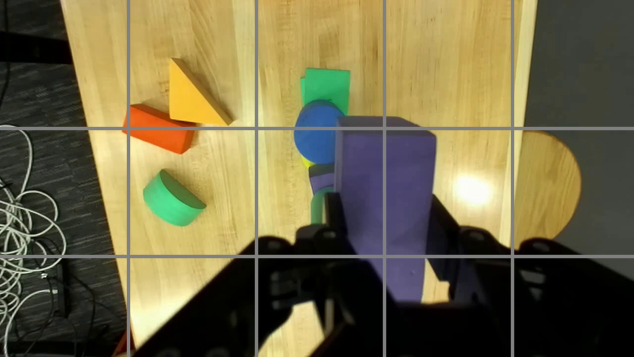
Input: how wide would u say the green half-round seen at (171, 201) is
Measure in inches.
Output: 2.1in.
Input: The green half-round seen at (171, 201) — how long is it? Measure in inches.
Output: 3.0in.
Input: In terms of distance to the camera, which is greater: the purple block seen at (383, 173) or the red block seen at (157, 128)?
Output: The red block.
